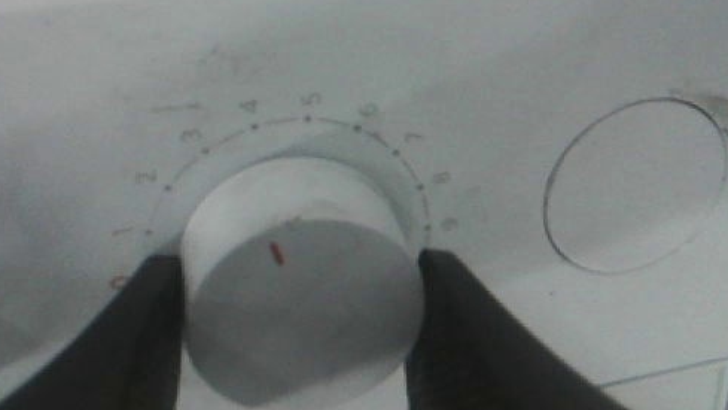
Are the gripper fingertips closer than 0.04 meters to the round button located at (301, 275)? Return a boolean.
True
